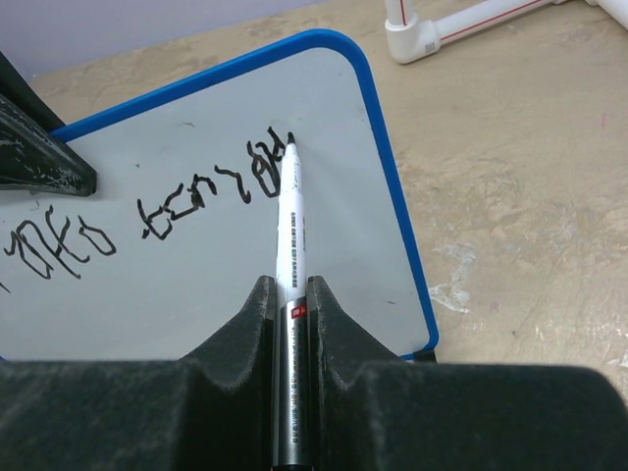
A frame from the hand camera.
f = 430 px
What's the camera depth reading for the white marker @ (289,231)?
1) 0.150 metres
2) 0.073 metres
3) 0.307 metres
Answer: 1
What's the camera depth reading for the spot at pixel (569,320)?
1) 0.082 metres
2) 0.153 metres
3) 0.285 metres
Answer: 3
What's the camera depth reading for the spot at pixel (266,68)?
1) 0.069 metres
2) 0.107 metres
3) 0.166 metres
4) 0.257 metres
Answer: 3
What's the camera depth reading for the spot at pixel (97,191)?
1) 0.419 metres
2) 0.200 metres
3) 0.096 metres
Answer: 2
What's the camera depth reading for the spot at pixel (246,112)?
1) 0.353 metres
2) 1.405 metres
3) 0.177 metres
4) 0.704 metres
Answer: 3
